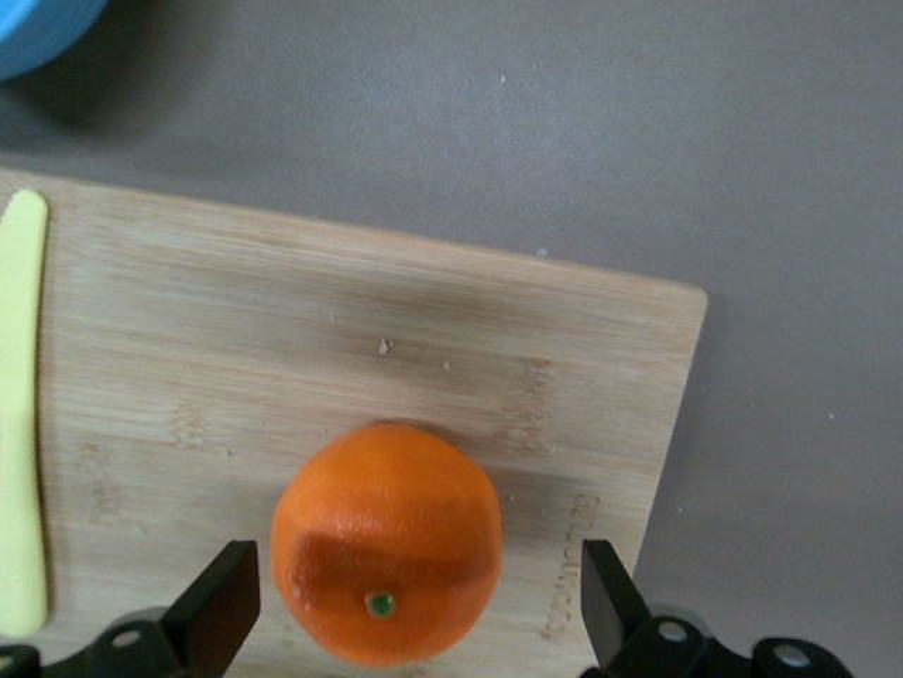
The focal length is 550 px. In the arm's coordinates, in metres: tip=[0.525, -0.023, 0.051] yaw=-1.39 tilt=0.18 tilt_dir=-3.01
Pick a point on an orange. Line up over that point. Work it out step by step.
Orange: at (387, 533)
Spot straight below the gripper: (422, 552)
Offset right in the image ~ -0.009 m
Offset up in the image ~ 0.013 m
Image right, in the arm's axes = (cos(yaw), sin(yaw)) = (cos(-1.39), sin(-1.39)) = (0.180, -0.984)
Image up, in the arm's axes = (-sin(yaw), cos(yaw)) = (0.984, 0.180)
Move = offset right * image right + offset up * image up = -0.009 * (0.180, -0.984) + 0.013 * (0.984, 0.180) = (0.011, 0.011) m
Goal = tip + move = (0.525, -0.023) + (0.011, 0.011) = (0.536, -0.012) m
Length of the move = sqrt(0.011**2 + 0.011**2) = 0.016 m
Lined up already (within 0.02 m)? 0.016 < 0.02, so yes
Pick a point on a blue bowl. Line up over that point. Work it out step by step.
Blue bowl: at (38, 28)
Spot straight below the gripper: (422, 552)
Offset right in the image ~ -0.098 m
Offset up in the image ~ 0.148 m
Image right, in the arm's axes = (cos(yaw), sin(yaw)) = (cos(-1.39), sin(-1.39)) = (0.180, -0.984)
Image up, in the arm's axes = (-sin(yaw), cos(yaw)) = (0.984, 0.180)
Move = offset right * image right + offset up * image up = -0.098 * (0.180, -0.984) + 0.148 * (0.984, 0.180) = (0.128, 0.123) m
Goal = tip + move = (0.525, -0.023) + (0.128, 0.123) = (0.653, 0.100) m
Length of the move = sqrt(0.128**2 + 0.123**2) = 0.178 m
Lined up already (within 0.02 m)? 0.178 >= 0.02, so no
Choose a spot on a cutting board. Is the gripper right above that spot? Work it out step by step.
Cutting board: at (217, 338)
Spot straight below the gripper: (422, 552)
Offset right in the image ~ -0.075 m
Offset up in the image ~ 0.055 m
Image right, in the arm's axes = (cos(yaw), sin(yaw)) = (cos(-1.39), sin(-1.39)) = (0.180, -0.984)
Image up, in the arm's axes = (-sin(yaw), cos(yaw)) = (0.984, 0.180)
Move = offset right * image right + offset up * image up = -0.075 * (0.180, -0.984) + 0.055 * (0.984, 0.180) = (0.041, 0.084) m
Goal = tip + move = (0.525, -0.023) + (0.041, 0.084) = (0.566, 0.061) m
Length of the move = sqrt(0.041**2 + 0.084**2) = 0.093 m
Lined up (within 0.02 m)? 0.093 >= 0.02, so no
